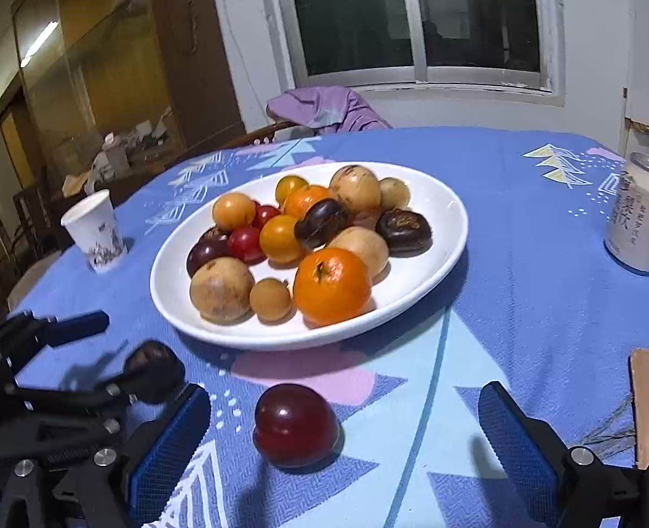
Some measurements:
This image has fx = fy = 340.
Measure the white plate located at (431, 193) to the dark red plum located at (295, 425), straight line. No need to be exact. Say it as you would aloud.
Twenty-three centimetres.
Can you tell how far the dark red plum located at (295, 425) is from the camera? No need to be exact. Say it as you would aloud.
Thirteen centimetres.
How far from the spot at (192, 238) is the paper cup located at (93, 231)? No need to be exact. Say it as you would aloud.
Fifteen centimetres.
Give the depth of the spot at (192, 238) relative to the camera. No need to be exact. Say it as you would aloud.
Thirty-one centimetres.
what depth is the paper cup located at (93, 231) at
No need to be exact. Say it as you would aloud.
Thirty-three centimetres.
